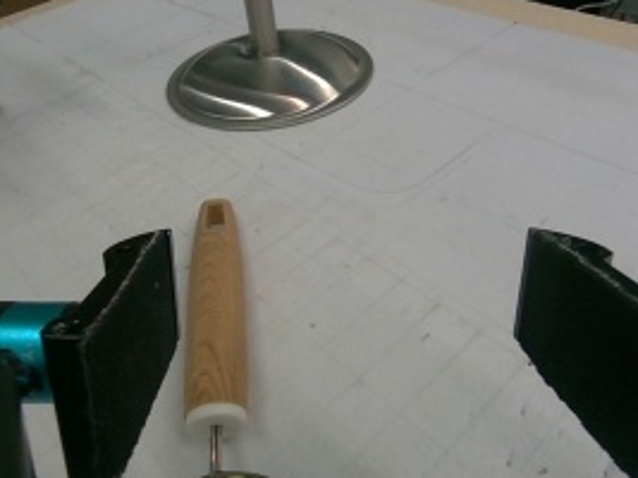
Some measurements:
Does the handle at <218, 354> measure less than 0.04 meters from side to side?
Yep
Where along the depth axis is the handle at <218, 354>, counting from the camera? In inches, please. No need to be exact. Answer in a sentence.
The z-distance from the camera to the handle at <218, 354> is 7 inches.
